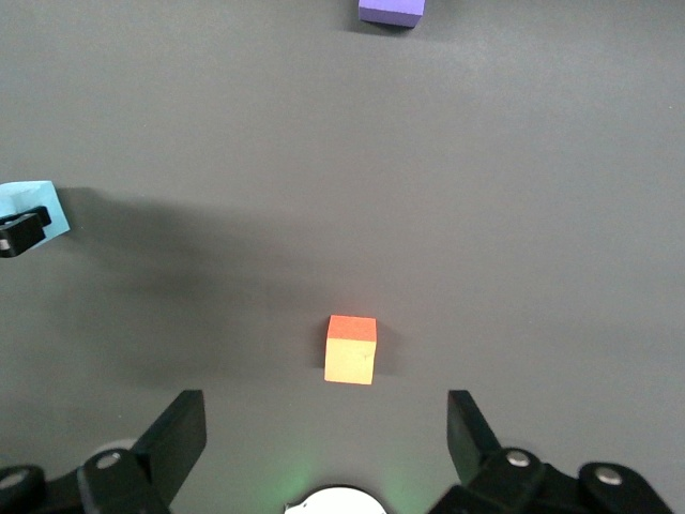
* **depth order the orange block at (352,349) vs the surface at (336,485) - farther:** the surface at (336,485)
* **depth of the surface at (307,304):** 554 mm
* **farthest of the surface at (95,374) and the surface at (15,247):** the surface at (95,374)
* **direct distance the surface at (437,230)–the orange block at (352,349):** 180 mm
